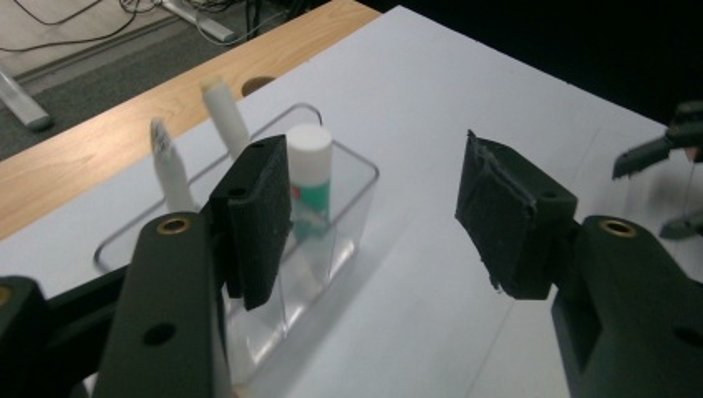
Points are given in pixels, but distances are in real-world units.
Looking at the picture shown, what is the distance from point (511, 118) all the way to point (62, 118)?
135.9 cm

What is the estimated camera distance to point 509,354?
231 mm

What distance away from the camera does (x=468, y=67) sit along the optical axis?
43.8cm

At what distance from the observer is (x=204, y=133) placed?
0.32 m

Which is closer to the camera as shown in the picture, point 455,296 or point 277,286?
point 277,286

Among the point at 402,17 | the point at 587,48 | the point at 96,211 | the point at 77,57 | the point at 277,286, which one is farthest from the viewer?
the point at 77,57

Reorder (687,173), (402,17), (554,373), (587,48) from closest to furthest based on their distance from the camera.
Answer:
(554,373) → (687,173) → (402,17) → (587,48)

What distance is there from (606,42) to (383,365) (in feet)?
3.17

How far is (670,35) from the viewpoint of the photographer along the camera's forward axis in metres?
0.77

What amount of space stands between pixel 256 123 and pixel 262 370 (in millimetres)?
214

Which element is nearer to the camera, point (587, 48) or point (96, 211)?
point (96, 211)

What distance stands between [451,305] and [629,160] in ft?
0.60

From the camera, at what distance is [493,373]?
0.22 meters

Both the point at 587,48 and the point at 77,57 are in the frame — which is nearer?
the point at 587,48

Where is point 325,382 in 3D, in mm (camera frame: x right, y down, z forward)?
(-14, 108, 209)

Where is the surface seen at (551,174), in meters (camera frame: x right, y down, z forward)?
(0.191, -0.022, 0.339)

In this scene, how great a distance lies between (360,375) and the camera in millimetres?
214

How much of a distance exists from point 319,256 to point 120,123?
27.9 cm

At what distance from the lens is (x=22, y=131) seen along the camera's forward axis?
1.10 metres

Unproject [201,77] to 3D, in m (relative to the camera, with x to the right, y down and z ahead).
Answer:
(-0.166, -0.135, 0.400)

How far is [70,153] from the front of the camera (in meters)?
0.31

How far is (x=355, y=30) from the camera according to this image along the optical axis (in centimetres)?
49.6

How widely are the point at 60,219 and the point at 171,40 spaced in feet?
4.98
